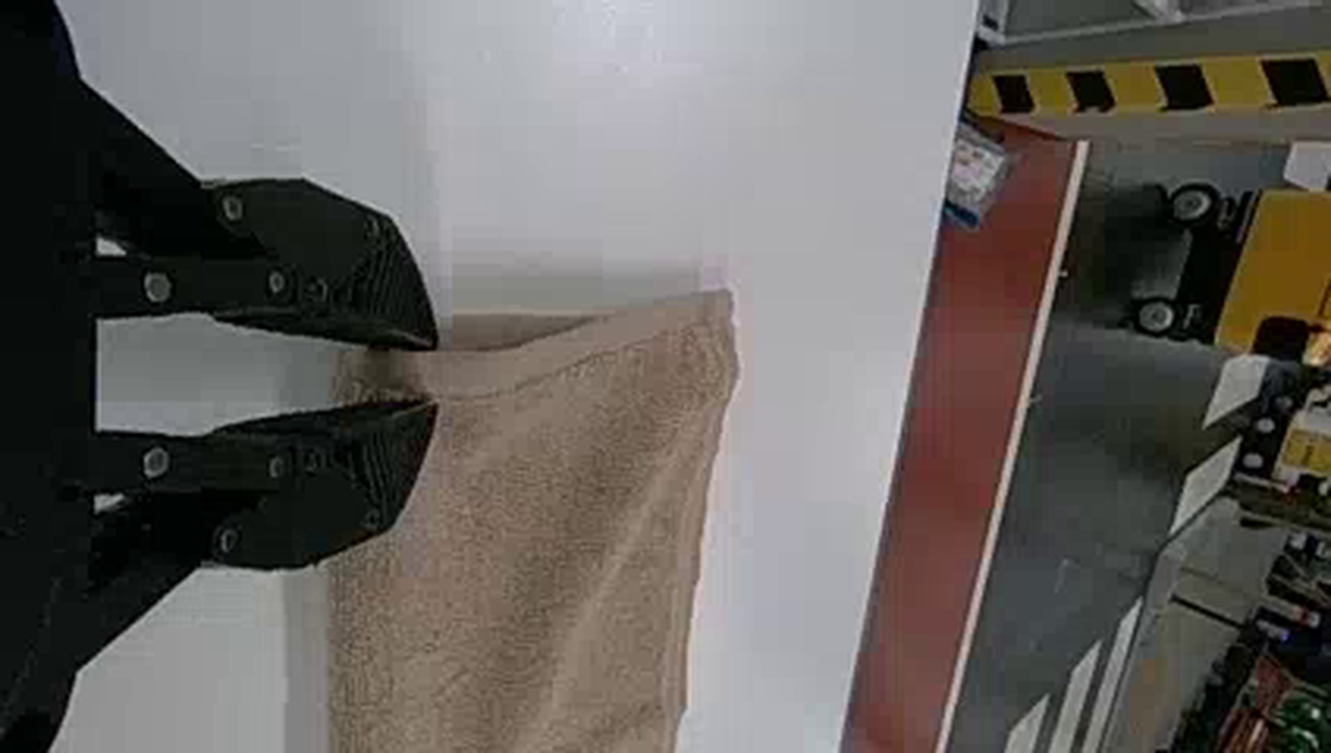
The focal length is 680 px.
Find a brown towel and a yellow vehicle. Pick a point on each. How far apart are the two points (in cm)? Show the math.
Brown towel: at (623, 378), depth ≈ 28.5 cm
Yellow vehicle: at (1250, 305), depth ≈ 297.6 cm
Gap across the image ≈ 262.3 cm
Depth gap = 297.6 − 28.5 = 269.1 cm
Straight-line distance = √(gap across the image² + depth gap²) = √(262.3² + 269.1²) = 375.8 cm
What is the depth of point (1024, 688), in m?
3.830
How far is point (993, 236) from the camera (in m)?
2.201
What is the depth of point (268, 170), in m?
0.191
